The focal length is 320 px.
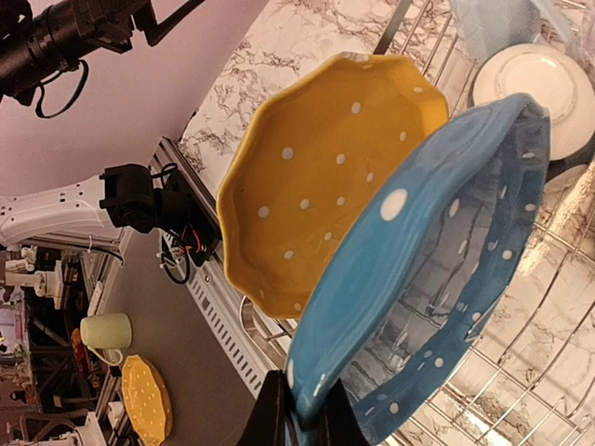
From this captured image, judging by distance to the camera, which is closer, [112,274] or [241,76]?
[241,76]

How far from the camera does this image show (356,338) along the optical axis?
0.210 feet

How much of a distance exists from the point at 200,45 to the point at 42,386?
315.4 cm

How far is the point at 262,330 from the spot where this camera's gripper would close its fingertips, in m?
0.30

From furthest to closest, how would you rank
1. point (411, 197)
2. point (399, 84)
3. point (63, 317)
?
1. point (63, 317)
2. point (399, 84)
3. point (411, 197)

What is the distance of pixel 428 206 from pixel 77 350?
294.0cm

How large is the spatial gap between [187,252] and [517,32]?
489 mm

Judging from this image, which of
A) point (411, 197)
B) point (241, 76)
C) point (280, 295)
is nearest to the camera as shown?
point (411, 197)

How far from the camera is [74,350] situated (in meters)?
2.11

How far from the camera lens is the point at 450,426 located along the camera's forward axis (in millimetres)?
225

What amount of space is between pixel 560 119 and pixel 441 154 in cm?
15.8

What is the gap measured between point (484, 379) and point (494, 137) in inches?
9.70

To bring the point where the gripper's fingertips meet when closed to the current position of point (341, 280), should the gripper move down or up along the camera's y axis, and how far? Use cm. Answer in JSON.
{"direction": "up", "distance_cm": 3.8}

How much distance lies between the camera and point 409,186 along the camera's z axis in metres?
0.07

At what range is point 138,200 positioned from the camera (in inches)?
15.70

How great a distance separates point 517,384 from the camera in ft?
0.65

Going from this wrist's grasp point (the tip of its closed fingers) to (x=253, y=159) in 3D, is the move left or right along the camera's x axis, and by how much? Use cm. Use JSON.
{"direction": "left", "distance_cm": 2.0}

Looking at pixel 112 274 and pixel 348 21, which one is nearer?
pixel 348 21

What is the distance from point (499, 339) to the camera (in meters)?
0.22

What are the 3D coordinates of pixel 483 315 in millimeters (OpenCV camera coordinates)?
(115, 56, 161)

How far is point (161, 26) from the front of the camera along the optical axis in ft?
0.83

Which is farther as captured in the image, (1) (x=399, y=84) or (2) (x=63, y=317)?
(2) (x=63, y=317)

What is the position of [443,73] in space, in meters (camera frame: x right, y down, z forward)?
(0.159, -0.152, 0.281)

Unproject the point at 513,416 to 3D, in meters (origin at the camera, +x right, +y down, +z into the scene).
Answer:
(0.192, 0.168, 0.192)

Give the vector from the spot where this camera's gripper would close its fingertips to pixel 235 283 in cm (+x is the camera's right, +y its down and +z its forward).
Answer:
(-3.2, -1.5, 8.8)

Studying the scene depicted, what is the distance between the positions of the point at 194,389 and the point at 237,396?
0.11 meters

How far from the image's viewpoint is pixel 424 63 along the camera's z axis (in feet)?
0.97
